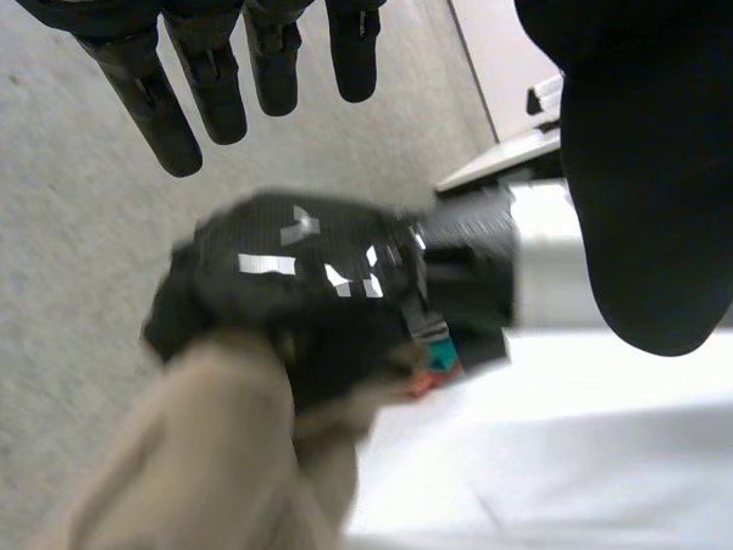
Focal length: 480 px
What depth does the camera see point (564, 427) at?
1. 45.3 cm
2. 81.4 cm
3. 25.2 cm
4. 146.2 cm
1
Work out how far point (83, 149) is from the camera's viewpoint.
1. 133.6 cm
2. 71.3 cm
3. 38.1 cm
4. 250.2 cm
2
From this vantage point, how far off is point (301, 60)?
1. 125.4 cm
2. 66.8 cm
1
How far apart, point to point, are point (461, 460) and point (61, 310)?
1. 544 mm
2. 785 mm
1
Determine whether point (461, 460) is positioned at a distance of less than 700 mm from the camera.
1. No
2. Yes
2
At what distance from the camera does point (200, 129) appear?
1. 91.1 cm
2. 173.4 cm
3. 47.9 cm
1
